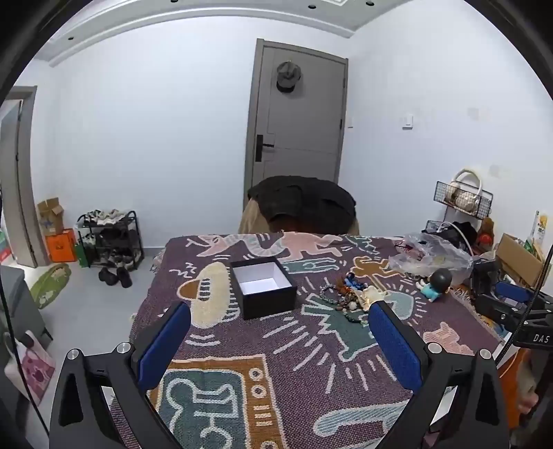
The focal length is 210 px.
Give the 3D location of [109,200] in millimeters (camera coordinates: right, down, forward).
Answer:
(-1575, -371, 1505)

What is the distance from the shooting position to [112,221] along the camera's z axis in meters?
1.395

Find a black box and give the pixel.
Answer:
(263, 289)

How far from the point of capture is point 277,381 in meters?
0.258

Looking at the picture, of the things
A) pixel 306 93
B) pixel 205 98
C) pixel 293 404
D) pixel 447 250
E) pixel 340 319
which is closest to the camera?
pixel 293 404

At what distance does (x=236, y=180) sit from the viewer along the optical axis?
5.799ft

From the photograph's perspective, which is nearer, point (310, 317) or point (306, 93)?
point (310, 317)

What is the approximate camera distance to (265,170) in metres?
1.778

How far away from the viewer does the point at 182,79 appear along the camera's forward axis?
1.260 metres

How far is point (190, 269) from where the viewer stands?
0.493 metres

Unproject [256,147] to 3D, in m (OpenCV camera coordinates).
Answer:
(-0.180, -0.782, 1.675)

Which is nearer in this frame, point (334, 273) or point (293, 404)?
point (293, 404)

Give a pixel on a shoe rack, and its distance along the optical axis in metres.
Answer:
[111, 240], 1.461 metres

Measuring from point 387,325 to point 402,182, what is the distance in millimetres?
1342

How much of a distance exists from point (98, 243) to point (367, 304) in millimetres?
2104

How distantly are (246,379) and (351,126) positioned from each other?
1953 millimetres

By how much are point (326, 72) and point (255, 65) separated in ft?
2.118

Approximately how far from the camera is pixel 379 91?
3.835ft

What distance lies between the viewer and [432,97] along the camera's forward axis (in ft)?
2.451
